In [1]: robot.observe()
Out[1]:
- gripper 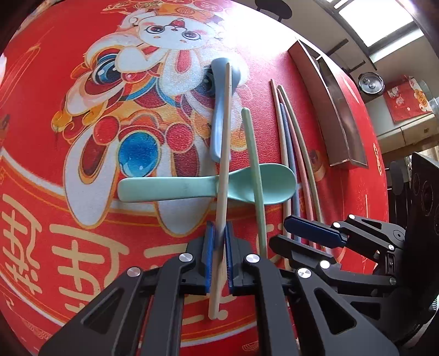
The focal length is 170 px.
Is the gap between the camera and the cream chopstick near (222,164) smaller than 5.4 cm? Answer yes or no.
No.
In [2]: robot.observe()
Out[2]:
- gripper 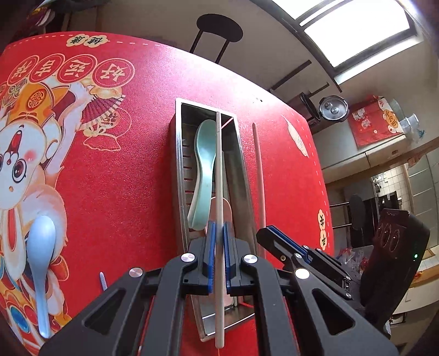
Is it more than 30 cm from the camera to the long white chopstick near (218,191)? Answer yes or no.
No.
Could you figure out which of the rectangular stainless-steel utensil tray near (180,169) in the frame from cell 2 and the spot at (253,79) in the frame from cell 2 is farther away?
spot at (253,79) in the frame from cell 2
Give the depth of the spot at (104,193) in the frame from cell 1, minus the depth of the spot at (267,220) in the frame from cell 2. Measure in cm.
-16.8
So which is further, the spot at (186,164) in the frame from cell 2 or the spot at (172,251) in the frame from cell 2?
spot at (186,164) in the frame from cell 2
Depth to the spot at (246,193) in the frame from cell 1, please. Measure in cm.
13.6
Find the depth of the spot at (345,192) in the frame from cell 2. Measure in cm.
269.6
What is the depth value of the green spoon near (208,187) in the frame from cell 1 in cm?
11.7
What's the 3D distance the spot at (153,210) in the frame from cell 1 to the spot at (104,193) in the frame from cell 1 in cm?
4.0
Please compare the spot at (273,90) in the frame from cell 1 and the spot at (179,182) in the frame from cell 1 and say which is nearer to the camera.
spot at (179,182) in the frame from cell 1
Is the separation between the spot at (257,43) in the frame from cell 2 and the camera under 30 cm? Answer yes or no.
No.
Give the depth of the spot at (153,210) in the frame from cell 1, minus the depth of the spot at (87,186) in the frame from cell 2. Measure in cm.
-2.3
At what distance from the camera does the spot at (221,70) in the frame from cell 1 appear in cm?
15.0
